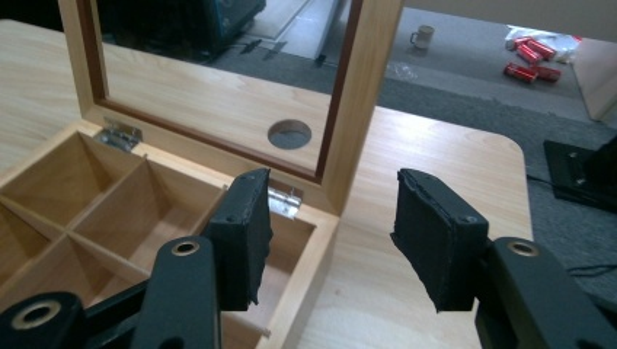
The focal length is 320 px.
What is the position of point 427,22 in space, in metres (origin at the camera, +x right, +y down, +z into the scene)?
(0.751, -0.958, 1.963)

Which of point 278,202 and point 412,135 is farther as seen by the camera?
point 412,135

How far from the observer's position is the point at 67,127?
250 mm

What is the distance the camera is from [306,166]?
207 millimetres

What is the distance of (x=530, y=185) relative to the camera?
117.4 cm

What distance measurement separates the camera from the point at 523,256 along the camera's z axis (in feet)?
0.213

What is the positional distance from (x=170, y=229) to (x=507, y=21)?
1.542 metres

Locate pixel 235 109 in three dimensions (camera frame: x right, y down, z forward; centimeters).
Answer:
(-5.0, -4.6, 22.1)

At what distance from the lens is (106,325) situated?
0.061 meters

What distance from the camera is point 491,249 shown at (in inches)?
2.77

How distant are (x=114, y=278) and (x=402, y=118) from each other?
0.332 meters

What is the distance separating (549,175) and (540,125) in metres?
0.313

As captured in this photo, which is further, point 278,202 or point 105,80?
point 105,80

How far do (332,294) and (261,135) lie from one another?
13.3 cm

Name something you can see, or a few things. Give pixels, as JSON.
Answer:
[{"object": "tabletop", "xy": [288, 134]}]

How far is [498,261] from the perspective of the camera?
6.6 centimetres

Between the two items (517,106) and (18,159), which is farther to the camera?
(517,106)

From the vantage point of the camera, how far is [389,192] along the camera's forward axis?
1.011ft
